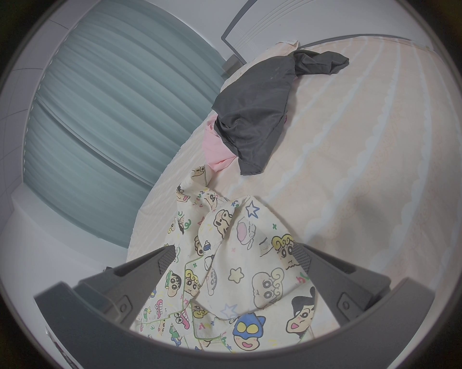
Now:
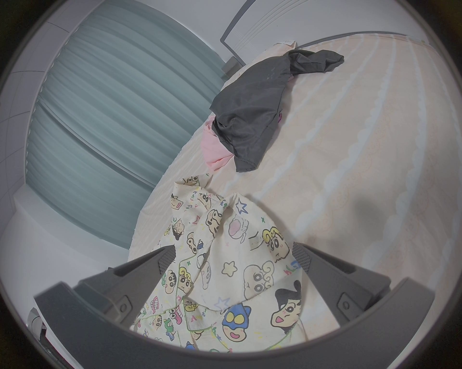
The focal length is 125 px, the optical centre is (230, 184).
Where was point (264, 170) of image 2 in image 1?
[270, 175]
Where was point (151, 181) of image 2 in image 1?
[150, 180]
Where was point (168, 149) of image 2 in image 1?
[167, 148]
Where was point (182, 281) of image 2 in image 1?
[189, 284]
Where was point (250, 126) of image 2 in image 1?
[255, 128]
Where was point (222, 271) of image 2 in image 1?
[229, 277]
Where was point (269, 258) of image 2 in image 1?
[278, 265]
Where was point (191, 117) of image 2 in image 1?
[191, 115]
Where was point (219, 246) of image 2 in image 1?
[224, 251]
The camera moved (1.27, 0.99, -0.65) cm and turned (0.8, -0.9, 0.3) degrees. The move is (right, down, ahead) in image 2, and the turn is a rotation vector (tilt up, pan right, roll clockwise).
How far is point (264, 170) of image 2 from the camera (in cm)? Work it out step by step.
Match in image 1: (270, 175)
Lens distortion: small
Without the rotation = (270, 175) rotated by (-0.8, 0.9, -0.3) degrees = (272, 176)
Parallax in x = 272 − 264 = 8 px, too small to triangulate
Estimated depth ≈ 21.0 cm
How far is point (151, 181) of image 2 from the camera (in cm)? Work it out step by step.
Match in image 1: (150, 180)
Lens distortion: too large to triangulate
Estimated depth ≈ 143.4 cm
